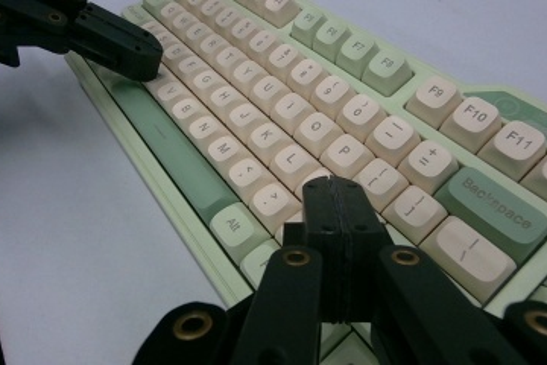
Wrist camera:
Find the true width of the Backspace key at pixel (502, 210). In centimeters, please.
1.7cm

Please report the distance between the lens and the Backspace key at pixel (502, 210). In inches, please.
4.6in

